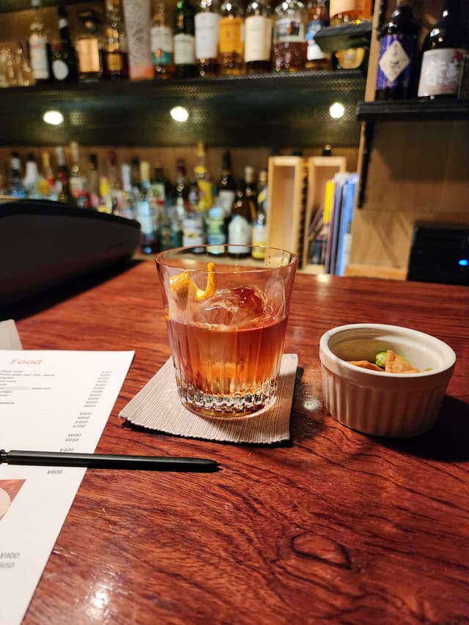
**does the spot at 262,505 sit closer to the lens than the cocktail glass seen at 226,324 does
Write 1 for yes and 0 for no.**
1

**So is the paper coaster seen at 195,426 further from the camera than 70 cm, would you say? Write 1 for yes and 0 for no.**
0

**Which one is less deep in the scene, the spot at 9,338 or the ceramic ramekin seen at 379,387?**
The ceramic ramekin seen at 379,387

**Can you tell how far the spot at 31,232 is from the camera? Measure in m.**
0.501 m

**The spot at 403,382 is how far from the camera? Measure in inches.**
12.4 in

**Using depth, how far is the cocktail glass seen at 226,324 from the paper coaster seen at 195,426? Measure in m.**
0.064 m

